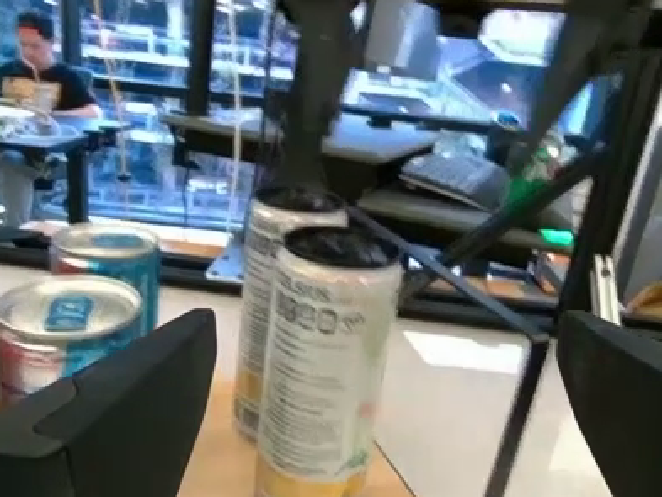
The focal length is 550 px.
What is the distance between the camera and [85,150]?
2.052 meters

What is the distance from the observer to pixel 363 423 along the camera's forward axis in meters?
0.252

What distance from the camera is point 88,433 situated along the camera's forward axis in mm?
63

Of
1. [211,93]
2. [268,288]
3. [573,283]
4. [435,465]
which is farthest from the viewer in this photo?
[211,93]

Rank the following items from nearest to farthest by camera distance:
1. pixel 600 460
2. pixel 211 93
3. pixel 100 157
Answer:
pixel 600 460 < pixel 211 93 < pixel 100 157

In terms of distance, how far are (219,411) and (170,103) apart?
3.116 metres

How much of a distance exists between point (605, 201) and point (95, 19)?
3248 millimetres

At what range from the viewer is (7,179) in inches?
97.80

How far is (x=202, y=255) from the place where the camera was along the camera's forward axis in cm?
72.6

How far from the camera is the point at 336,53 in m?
0.242

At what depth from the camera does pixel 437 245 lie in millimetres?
880

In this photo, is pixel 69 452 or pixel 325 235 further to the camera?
pixel 325 235

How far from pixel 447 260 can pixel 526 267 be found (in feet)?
0.919

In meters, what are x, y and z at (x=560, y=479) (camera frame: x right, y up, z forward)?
(0.178, -0.179, 0.427)

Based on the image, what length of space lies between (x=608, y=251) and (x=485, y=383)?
0.224 m

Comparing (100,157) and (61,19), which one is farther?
(61,19)

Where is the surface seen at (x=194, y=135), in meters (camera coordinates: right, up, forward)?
(-0.266, 0.220, 1.053)

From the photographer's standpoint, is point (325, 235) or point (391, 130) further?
point (391, 130)

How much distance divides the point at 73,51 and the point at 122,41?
0.942 feet

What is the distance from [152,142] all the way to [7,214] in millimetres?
857

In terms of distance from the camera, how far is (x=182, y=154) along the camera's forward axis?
1.109 meters

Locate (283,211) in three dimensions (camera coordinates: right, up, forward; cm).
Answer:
(-2.6, 2.0, 29.4)

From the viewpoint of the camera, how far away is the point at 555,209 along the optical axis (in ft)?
2.853
